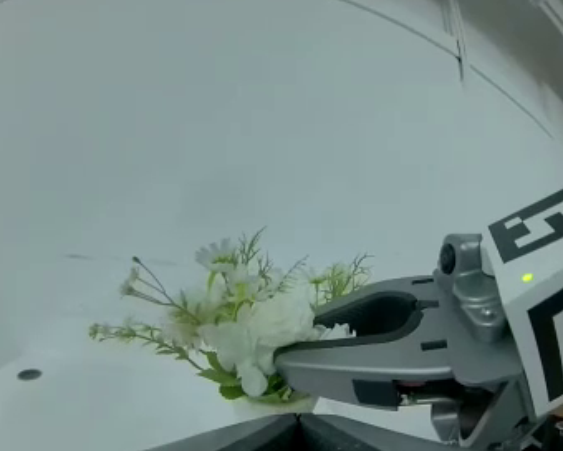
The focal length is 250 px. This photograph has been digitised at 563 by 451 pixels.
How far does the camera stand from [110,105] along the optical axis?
717mm

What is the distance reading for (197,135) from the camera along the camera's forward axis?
2.453 feet

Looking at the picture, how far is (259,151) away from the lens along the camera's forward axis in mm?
773

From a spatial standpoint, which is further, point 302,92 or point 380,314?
point 302,92

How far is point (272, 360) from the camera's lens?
14.2 cm

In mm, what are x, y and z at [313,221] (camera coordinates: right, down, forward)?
(98, -14, 768)

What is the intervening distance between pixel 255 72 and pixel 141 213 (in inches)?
22.70

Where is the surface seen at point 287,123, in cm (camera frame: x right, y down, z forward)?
(1.6, -32.6, 81.0)

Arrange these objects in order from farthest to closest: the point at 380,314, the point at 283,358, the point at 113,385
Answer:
the point at 113,385 → the point at 380,314 → the point at 283,358

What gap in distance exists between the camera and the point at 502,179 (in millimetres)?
1069

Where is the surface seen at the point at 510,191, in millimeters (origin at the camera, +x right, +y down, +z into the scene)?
(1203, -258, 1076)

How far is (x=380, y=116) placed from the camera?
90.5cm

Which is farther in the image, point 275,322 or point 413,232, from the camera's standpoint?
point 413,232

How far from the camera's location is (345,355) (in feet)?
0.381

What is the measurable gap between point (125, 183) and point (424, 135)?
1081 millimetres

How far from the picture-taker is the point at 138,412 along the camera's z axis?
0.570 m

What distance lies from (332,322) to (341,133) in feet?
2.637

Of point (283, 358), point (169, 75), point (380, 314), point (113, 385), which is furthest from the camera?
point (169, 75)

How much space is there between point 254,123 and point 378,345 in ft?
2.571

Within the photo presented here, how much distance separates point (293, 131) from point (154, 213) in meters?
0.483

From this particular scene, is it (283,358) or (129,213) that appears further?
(129,213)

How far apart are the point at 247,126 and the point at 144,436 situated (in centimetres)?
102.5

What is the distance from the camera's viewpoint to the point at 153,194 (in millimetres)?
694
